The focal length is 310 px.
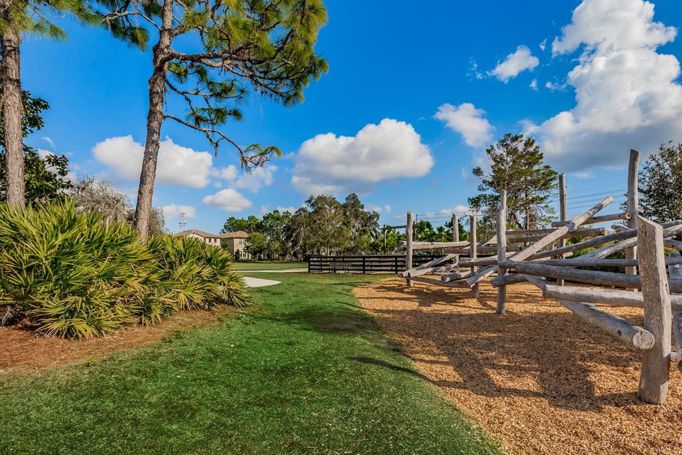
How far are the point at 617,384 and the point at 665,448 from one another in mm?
1248

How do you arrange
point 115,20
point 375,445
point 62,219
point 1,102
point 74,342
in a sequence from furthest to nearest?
point 115,20, point 1,102, point 62,219, point 74,342, point 375,445

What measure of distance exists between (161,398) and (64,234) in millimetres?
3173

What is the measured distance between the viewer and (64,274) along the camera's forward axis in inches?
175

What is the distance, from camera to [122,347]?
4218 millimetres

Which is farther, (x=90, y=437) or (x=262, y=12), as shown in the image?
(x=262, y=12)

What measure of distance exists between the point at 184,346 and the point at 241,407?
6.51ft

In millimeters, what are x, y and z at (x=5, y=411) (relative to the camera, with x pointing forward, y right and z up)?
(2687, -2760, -1526)

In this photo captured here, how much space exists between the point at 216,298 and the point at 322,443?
530cm

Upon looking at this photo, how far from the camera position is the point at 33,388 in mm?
3090

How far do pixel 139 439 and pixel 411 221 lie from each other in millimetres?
10614

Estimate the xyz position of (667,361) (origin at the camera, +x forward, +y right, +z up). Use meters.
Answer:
(2.88, 3.21, -1.33)

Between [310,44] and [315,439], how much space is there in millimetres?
8150

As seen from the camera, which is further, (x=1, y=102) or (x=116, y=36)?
(x=116, y=36)

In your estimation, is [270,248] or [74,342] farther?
[270,248]

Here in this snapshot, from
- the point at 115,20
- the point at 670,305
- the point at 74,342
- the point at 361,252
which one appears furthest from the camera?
the point at 361,252

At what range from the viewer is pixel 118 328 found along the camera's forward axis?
4.73 metres

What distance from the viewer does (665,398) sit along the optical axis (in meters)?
2.97

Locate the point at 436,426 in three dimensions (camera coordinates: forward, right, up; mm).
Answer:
(2674, 855, -1768)

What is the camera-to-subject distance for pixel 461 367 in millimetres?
4242

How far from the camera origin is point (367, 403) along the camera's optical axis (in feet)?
9.94

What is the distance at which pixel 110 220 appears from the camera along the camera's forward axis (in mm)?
5862

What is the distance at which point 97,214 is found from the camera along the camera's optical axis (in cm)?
548
